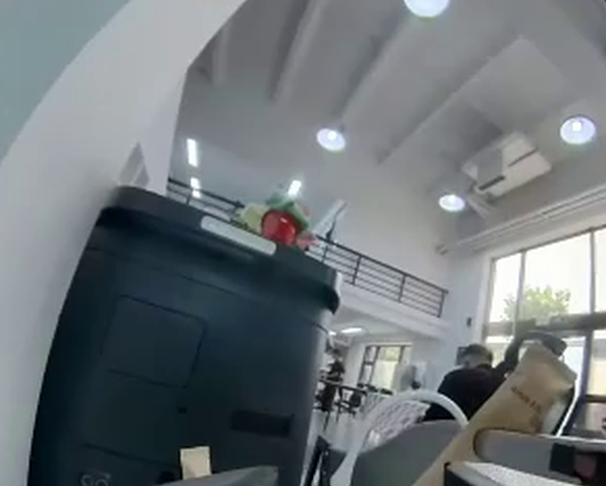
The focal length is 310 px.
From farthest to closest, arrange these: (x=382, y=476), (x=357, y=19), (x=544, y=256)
(x=544, y=256) > (x=357, y=19) > (x=382, y=476)

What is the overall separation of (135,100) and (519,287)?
22.321 ft

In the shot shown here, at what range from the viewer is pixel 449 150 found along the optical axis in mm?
5778

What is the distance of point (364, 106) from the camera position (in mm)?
5769

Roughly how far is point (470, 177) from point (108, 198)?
21.440ft

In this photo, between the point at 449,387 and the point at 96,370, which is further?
the point at 449,387

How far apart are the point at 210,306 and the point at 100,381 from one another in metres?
0.221

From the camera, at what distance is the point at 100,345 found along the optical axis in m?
0.468

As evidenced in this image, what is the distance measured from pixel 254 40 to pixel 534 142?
515.4 centimetres

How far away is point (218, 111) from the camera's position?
241.52 inches

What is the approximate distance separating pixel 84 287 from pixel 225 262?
24.4 centimetres

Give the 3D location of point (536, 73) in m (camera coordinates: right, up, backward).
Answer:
(3.324, 2.759, -3.777)

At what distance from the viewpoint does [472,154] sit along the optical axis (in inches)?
221.73

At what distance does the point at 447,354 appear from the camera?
245.43 inches

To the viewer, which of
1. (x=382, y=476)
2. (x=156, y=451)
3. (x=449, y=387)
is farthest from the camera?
(x=449, y=387)

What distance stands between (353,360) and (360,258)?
90.45 inches

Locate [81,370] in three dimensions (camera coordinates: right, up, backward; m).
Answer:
(-0.366, -0.186, -0.445)

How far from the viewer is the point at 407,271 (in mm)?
6804

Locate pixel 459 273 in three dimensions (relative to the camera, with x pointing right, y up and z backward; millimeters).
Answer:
(3646, -623, -6711)

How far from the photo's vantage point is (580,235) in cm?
444.3

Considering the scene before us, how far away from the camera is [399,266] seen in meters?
6.776

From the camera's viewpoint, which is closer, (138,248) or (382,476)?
(138,248)

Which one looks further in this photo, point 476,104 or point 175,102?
point 476,104
